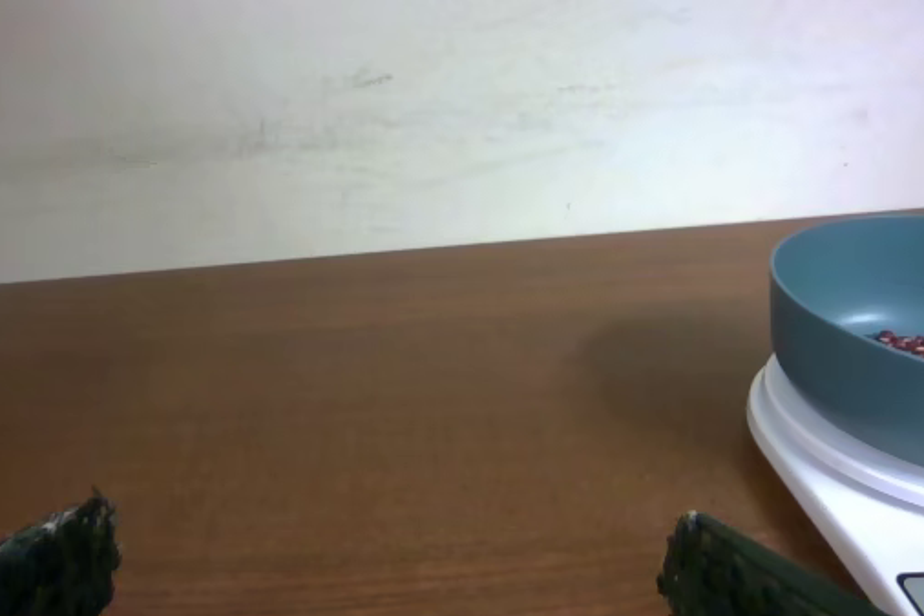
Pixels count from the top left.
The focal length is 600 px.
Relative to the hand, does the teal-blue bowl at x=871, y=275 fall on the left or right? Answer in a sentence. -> Aligning the TCP with the teal-blue bowl at x=871, y=275 requires a shift to the right.
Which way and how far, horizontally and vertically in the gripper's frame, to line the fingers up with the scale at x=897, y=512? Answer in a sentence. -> The sideways and vertical offset from the gripper's axis to the scale at x=897, y=512 is 219 millimeters to the right and 113 millimeters down.
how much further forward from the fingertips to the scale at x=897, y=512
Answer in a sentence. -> The gripper's remaining advance to be level with the scale at x=897, y=512 is 126 millimeters.
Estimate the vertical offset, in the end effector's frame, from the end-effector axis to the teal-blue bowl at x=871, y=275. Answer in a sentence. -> The TCP, moving up or down in the gripper's own frame to center on the teal-blue bowl at x=871, y=275, needs to go 48 millimeters down.
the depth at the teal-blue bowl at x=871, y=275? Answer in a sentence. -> The teal-blue bowl at x=871, y=275 appears at a camera distance of 338 millimeters.
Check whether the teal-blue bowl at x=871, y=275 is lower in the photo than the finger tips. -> No.
